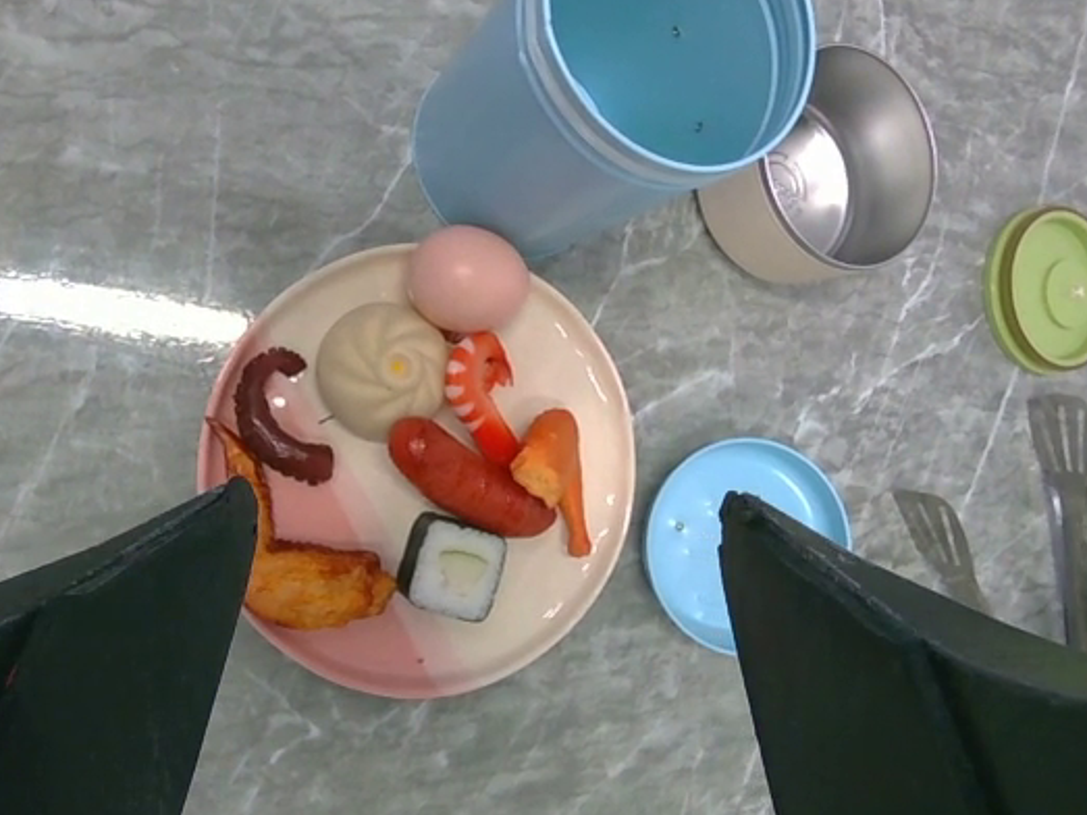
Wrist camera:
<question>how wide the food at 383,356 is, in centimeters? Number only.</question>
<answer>5.7</answer>
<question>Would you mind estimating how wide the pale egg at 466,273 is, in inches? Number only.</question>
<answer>2.1</answer>
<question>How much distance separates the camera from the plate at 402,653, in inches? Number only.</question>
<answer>14.8</answer>
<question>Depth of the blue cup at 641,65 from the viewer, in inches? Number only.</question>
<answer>14.9</answer>
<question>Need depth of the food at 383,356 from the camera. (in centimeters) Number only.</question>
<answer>34.0</answer>
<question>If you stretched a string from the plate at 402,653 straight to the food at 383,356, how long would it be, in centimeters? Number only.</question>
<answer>14.0</answer>
